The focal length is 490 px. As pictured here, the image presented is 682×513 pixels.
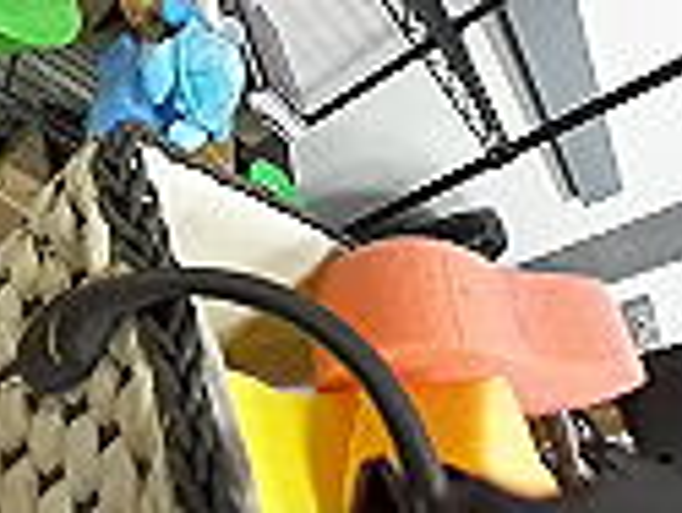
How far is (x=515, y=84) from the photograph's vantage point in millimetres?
1160

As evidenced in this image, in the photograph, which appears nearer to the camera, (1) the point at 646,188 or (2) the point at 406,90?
(2) the point at 406,90

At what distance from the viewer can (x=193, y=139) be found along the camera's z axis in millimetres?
669

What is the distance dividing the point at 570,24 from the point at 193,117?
0.79m

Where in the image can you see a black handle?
(270, 291)

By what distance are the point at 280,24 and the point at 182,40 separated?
395 millimetres

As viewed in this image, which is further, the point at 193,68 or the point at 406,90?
the point at 406,90

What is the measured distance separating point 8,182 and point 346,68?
70.2 centimetres

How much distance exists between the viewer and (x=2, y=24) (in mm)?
563

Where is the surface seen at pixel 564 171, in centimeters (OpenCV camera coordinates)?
(64.5, -24.4, 146.3)

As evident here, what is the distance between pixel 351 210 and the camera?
151.0 centimetres

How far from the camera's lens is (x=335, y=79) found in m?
1.10

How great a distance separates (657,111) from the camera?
1314mm

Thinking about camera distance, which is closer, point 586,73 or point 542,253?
point 586,73

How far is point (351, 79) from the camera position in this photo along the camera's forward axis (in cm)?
110.7

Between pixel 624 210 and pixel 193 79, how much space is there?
1.58 metres

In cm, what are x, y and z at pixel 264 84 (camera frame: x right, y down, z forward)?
(-11.5, -25.7, 73.4)

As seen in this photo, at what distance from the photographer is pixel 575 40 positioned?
3.431 ft
